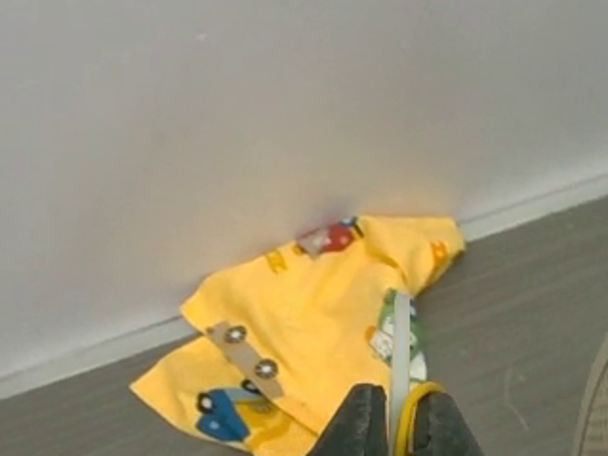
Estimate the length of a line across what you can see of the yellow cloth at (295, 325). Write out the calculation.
True size ≈ 21.7 cm
Opposite edges: (223, 442), (364, 215)
Size in pixels = sqrt((364 - 223)^2 + (442 - 215)^2) = 267 px
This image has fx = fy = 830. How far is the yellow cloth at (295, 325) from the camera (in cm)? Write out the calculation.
Distance from the camera = focal length * true size / size in pixels = 830 * 21.7 / 267 = 67.5 cm
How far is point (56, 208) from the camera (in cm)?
59.5
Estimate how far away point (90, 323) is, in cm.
68.4
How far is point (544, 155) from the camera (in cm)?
72.2
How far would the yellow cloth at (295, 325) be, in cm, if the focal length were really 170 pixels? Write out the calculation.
Distance from the camera = focal length * true size / size in pixels = 170 * 21.7 / 267 = 13.8 cm
